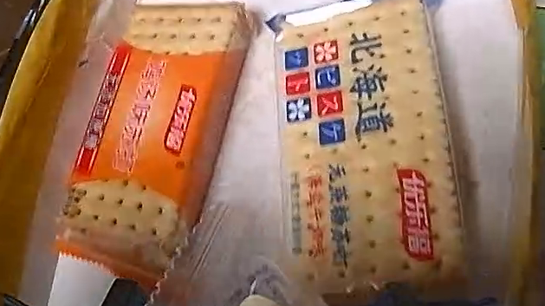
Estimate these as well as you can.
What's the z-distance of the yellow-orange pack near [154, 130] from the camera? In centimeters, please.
19.5 cm
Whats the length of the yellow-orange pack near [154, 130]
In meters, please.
0.110 m
